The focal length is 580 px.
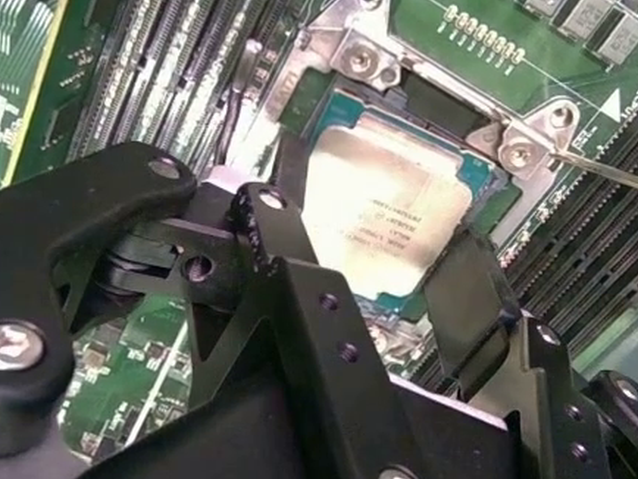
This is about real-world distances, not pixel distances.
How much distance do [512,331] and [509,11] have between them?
0.074m

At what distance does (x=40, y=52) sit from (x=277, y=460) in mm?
123

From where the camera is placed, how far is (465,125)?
14.6 centimetres

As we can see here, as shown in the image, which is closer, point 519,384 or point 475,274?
point 519,384

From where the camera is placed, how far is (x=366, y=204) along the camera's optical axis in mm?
152

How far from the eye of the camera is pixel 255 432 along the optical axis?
2.76 inches

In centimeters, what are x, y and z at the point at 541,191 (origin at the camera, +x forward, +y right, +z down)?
(15.5, 6.0, -1.3)

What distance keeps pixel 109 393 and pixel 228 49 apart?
0.420 feet

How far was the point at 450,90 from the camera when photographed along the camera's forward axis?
14.1cm

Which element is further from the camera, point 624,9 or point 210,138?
point 210,138

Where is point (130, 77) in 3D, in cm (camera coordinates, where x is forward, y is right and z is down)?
(14.5, -4.6, -4.0)

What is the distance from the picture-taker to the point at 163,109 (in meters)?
0.149

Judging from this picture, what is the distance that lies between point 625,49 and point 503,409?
8.8cm

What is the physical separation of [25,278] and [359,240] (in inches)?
3.88

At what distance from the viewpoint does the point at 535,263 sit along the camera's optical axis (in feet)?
0.543

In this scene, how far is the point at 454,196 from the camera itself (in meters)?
0.150

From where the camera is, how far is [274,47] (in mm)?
141

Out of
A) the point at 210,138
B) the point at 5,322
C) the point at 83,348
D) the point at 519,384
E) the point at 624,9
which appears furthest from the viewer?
the point at 83,348

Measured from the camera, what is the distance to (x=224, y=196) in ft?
0.393

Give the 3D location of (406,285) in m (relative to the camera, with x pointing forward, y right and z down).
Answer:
(0.164, 0.025, 0.013)

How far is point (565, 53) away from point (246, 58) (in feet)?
0.253

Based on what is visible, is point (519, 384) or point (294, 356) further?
point (519, 384)

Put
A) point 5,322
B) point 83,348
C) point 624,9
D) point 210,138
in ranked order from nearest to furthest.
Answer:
1. point 5,322
2. point 624,9
3. point 210,138
4. point 83,348
